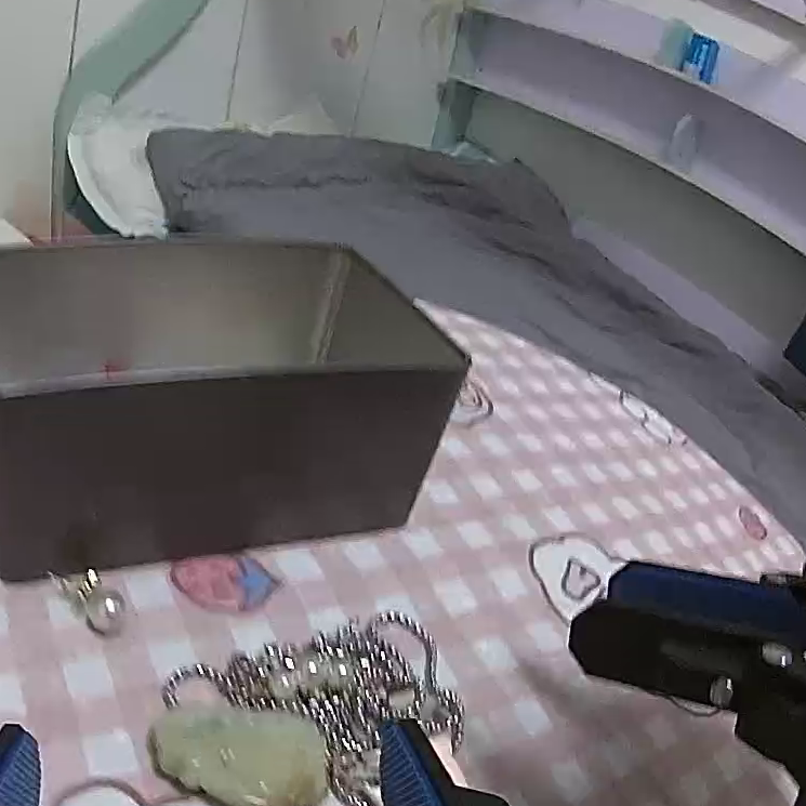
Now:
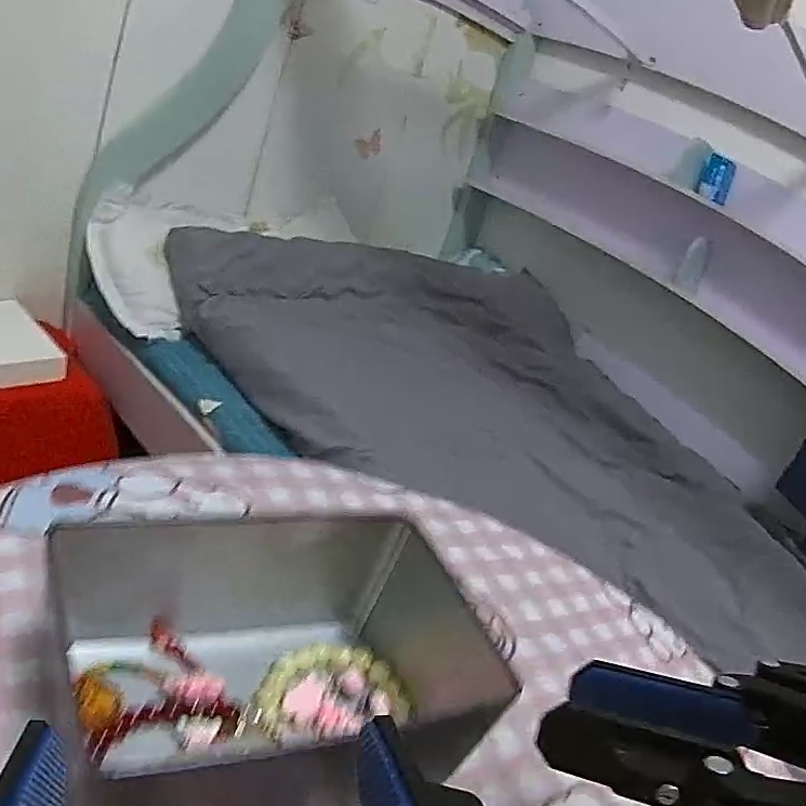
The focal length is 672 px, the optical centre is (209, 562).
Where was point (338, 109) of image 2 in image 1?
[310, 11]
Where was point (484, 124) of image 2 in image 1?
[462, 20]
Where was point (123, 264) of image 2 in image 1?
[106, 170]
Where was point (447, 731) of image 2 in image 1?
[390, 400]
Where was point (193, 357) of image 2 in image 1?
[181, 249]
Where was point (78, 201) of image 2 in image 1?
[57, 117]
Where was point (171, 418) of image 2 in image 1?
hidden
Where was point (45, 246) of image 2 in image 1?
[30, 164]
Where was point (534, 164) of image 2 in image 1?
[517, 55]
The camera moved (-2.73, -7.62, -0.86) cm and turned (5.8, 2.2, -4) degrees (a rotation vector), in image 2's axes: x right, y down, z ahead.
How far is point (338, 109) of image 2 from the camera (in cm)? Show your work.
Match in image 1: (310, 11)
Lens distortion: too large to triangulate
Estimated depth ~ 130.7 cm
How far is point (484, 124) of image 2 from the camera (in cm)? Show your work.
Match in image 1: (462, 20)
Lens distortion: too large to triangulate
Estimated depth ~ 150.7 cm
